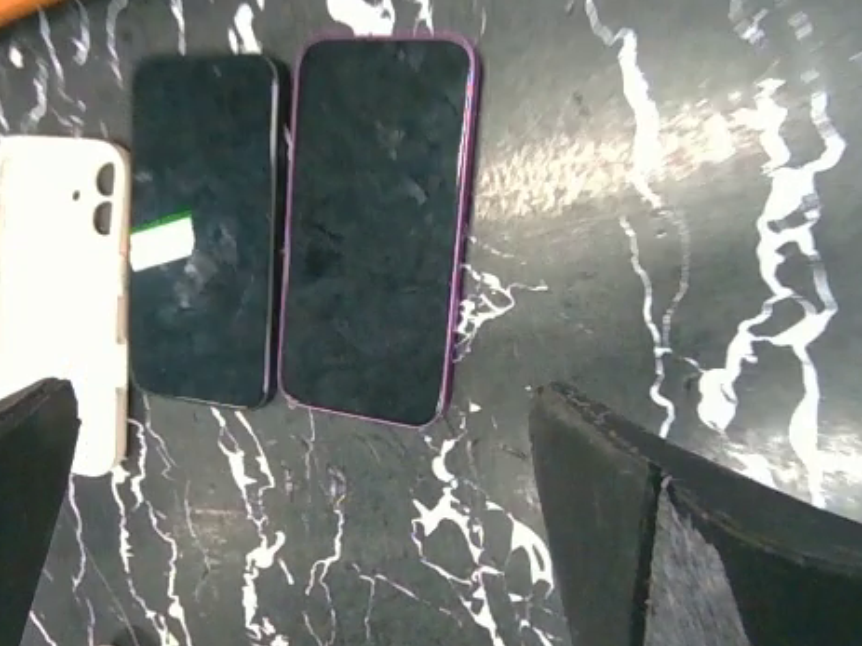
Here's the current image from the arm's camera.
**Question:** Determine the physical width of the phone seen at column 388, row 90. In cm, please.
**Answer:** About 7.2cm across.

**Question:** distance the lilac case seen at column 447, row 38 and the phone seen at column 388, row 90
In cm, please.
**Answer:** It comes to 2.9cm.

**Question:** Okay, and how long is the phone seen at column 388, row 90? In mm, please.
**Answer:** Roughly 145mm.

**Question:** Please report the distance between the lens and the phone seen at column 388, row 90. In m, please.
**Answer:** 0.306m from the camera.

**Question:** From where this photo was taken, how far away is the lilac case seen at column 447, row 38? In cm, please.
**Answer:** I'd estimate 29.6cm.

